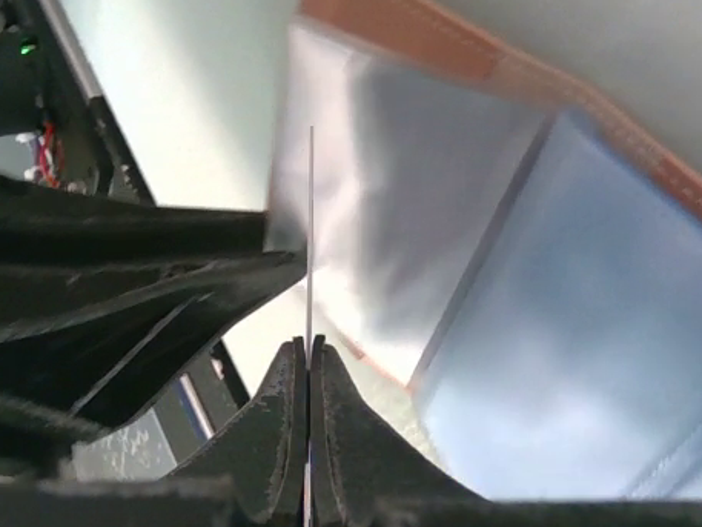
Which is the closer of the two, point (175,112) or the card seen at (311,218)? the card seen at (311,218)
What's the camera's distance to point (412,139) (m)? ~0.163 meters
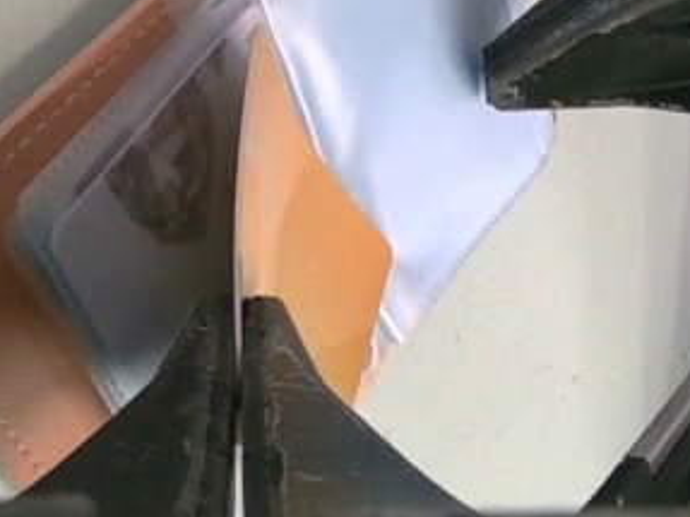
Which is the closer of the two, point (460,116) or the orange-yellow card seen at (311,246)? the orange-yellow card seen at (311,246)
What's the camera's distance to point (674,306) (m)? ~0.429 meters
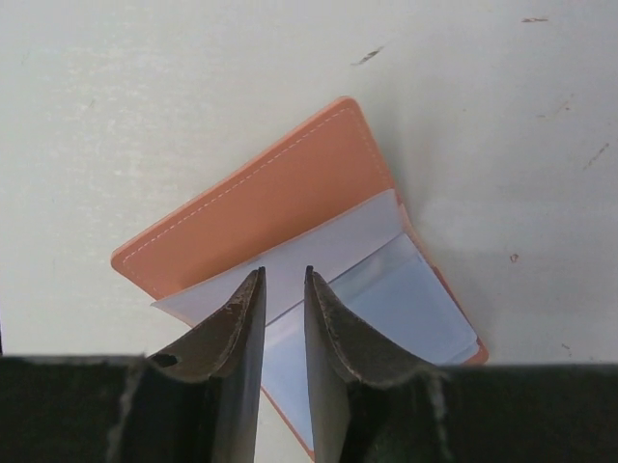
Which is the closer of the two, point (112,206) or the card holder seen at (281,192)? the card holder seen at (281,192)
What's the camera's distance to point (54,348) (m)? ~0.201 meters
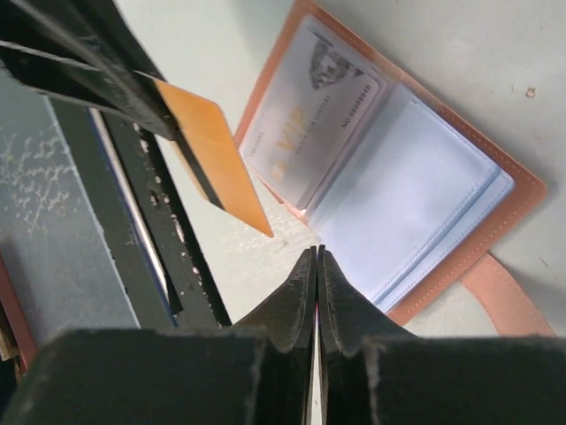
Which is the closer of the two, point (499,32) or the card holder seen at (318,102)? point (499,32)
What's the camera's distance to point (400,251) (m)? ~0.198 meters
